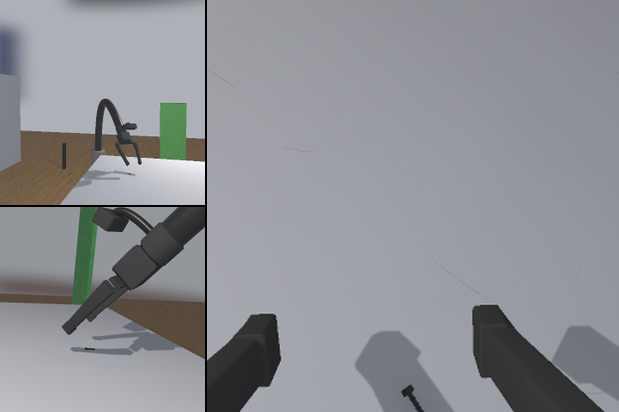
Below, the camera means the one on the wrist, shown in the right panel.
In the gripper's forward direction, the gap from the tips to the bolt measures 2.3cm.
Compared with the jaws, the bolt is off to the right.
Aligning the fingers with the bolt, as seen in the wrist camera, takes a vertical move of 4.5cm down.
